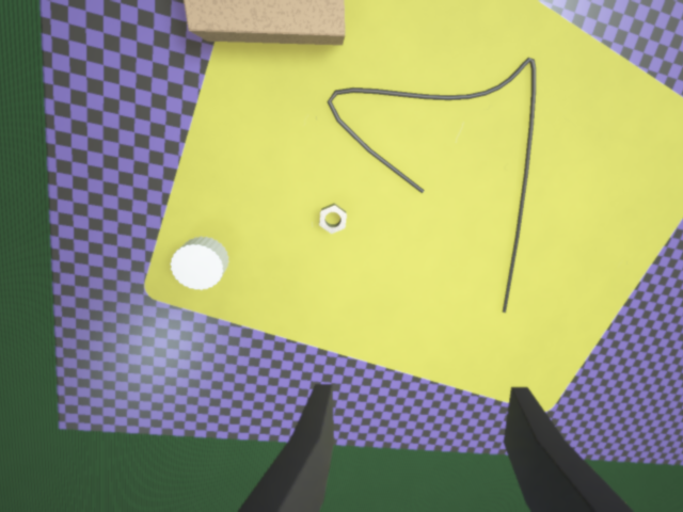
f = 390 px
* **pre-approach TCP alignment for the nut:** left by 51mm / up by 2mm
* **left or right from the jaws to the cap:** left
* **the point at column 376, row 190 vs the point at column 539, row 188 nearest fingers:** the point at column 376, row 190
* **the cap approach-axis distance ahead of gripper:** 180mm
